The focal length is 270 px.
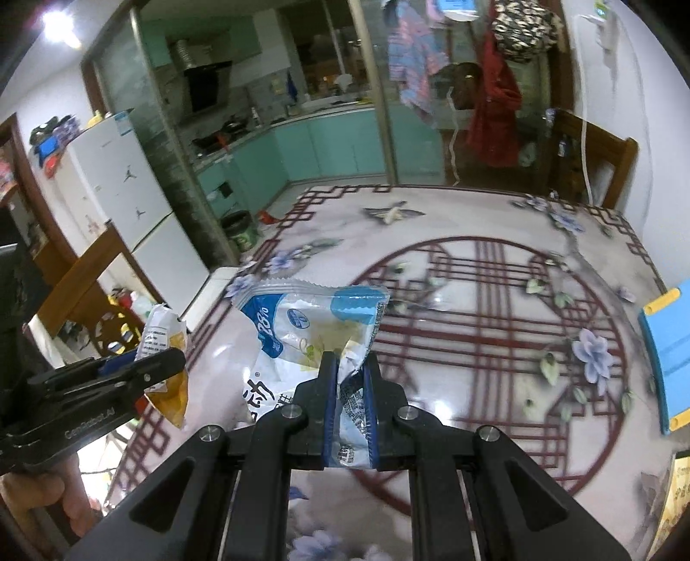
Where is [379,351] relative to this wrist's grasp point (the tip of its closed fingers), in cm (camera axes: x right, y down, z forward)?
(3.9, 3.5, 18.1)

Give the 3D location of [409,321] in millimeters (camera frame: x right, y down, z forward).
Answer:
(82, 38, 332)

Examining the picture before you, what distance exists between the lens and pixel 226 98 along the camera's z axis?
81.73 inches

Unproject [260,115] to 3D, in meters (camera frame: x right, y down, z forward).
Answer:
(-0.981, -2.019, 2.446)

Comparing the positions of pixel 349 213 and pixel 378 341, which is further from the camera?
pixel 349 213

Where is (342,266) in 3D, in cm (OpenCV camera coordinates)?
(-0.6, -4.1, 43.6)

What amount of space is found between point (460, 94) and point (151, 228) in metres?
1.797

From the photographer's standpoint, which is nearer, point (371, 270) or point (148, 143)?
point (371, 270)

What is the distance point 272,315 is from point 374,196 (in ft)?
1.755

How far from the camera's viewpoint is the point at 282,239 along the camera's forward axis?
539 millimetres

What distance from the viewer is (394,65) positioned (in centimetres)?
68.0

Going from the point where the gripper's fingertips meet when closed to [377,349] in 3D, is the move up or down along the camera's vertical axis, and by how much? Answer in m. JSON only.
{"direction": "down", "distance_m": 0.033}

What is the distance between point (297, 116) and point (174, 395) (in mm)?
2896

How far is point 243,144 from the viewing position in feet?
6.588

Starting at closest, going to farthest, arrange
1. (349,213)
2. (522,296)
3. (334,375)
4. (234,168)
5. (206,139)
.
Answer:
1. (334,375)
2. (522,296)
3. (349,213)
4. (234,168)
5. (206,139)

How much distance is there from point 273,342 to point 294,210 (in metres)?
0.548

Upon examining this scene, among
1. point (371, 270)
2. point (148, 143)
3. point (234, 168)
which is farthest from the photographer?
point (234, 168)

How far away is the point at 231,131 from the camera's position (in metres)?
2.080

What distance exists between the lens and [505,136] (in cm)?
71.2

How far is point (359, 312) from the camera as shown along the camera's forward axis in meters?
0.105

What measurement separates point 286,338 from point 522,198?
608 mm

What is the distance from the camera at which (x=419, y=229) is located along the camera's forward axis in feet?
1.530

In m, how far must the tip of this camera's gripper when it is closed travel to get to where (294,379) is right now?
0.028

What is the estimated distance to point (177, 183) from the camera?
1.441m

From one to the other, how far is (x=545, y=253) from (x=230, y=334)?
1.762ft

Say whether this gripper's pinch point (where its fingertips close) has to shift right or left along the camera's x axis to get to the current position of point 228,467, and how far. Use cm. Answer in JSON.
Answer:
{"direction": "left", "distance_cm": 3.5}

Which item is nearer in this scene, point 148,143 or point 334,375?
point 334,375
